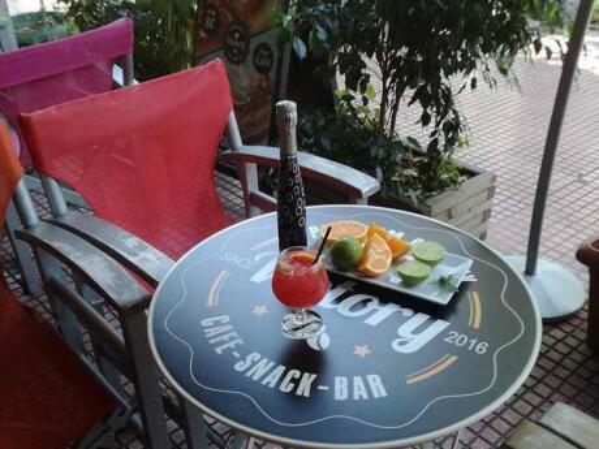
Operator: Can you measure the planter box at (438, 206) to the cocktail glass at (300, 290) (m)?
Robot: The distance is about 1.11 m.
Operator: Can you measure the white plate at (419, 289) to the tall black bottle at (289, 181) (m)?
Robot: The distance is about 0.29 m.
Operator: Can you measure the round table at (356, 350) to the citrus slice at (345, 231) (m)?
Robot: The distance is about 0.31 m.
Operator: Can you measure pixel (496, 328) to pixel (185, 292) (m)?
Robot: The distance is about 0.54 m.
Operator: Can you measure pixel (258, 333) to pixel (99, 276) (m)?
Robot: The distance is about 0.31 m.
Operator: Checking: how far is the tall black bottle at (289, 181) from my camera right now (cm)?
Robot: 162 cm from the camera.
